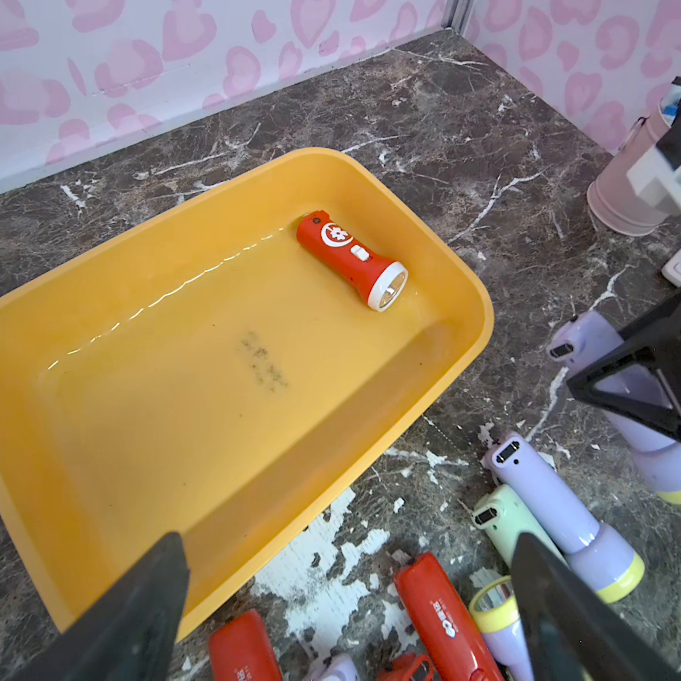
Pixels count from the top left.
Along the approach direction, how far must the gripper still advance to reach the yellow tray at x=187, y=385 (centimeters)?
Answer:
21.6 cm
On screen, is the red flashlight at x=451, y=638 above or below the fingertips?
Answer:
below
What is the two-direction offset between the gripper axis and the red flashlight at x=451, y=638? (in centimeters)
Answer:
right 6.5 cm; down 18.9 cm
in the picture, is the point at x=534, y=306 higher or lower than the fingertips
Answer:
higher
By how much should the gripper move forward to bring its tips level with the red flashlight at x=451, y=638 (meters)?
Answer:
0.076 m
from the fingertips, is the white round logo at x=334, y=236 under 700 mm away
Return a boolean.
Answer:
true
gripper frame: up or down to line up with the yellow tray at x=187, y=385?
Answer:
down
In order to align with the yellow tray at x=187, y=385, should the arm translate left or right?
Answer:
left
